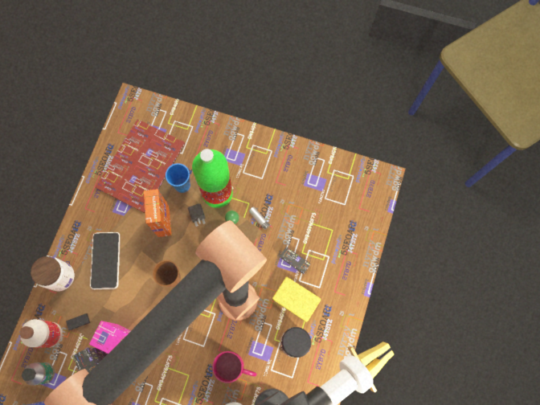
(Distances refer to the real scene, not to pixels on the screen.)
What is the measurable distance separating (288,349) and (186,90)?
1.383 metres

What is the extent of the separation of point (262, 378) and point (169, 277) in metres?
0.364

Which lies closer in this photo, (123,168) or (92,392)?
(92,392)

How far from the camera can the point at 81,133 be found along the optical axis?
229.7cm

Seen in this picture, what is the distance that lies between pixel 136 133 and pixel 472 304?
142.0cm

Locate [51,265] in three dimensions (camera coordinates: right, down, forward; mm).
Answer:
(-563, 163, 1386)

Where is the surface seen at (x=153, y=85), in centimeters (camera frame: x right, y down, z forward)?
(-51.0, -51.0, 236.1)

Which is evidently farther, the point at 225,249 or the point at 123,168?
the point at 123,168

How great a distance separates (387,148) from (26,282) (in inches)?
61.56

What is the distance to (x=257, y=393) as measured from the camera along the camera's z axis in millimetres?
1418

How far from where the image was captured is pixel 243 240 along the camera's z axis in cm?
85.9

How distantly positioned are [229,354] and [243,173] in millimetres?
508

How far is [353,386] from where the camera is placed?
113.2 cm

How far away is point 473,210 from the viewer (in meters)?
2.231

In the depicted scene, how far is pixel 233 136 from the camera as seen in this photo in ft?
5.279

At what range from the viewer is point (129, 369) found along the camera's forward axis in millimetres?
836

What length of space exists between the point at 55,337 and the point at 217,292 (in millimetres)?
757

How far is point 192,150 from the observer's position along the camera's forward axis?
1.595 metres

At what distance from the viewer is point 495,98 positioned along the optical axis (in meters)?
1.857

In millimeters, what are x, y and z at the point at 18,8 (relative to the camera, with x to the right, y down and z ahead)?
(-1155, -890, 2457)
